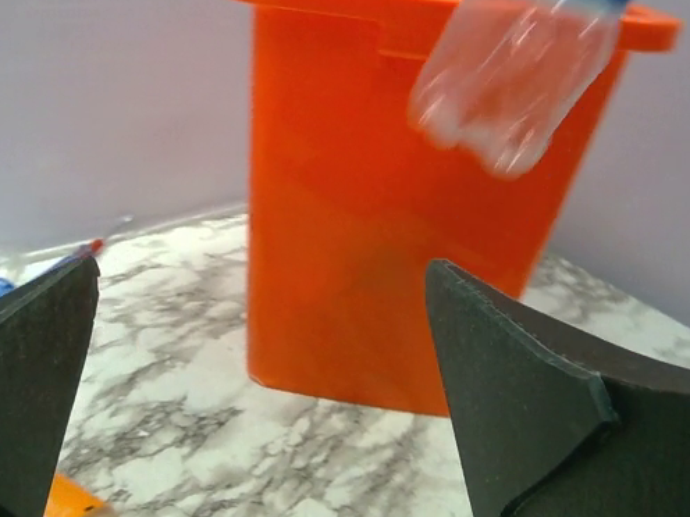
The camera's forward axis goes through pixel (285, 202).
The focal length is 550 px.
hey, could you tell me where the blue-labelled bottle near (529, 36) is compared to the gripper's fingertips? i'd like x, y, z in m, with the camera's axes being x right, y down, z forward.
(0.090, -0.075, 0.035)

